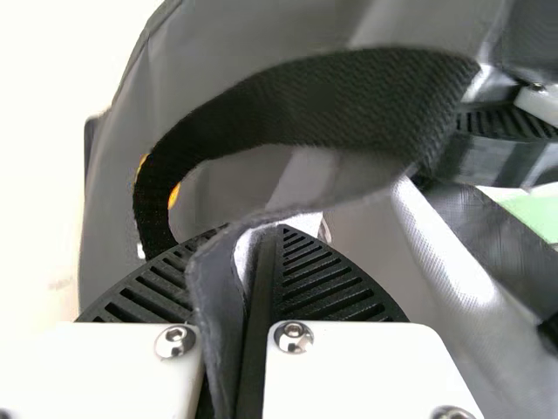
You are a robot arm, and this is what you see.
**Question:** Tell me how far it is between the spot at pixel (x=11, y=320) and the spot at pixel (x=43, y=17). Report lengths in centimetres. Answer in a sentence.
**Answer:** Taking depth into account, the spot at pixel (x=11, y=320) and the spot at pixel (x=43, y=17) are 33.8 centimetres apart.

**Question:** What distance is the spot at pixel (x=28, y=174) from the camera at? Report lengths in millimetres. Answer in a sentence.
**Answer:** The spot at pixel (x=28, y=174) lies at roughly 352 millimetres from the camera.

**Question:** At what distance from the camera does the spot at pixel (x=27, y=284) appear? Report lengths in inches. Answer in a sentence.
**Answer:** The spot at pixel (x=27, y=284) sits 13.0 inches from the camera.

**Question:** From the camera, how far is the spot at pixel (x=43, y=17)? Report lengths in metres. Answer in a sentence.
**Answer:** The range from the camera to the spot at pixel (x=43, y=17) is 0.395 metres.

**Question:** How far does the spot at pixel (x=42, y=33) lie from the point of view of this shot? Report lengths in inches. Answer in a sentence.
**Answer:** The camera sees the spot at pixel (x=42, y=33) at a depth of 15.4 inches.

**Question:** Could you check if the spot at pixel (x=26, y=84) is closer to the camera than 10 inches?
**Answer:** nope

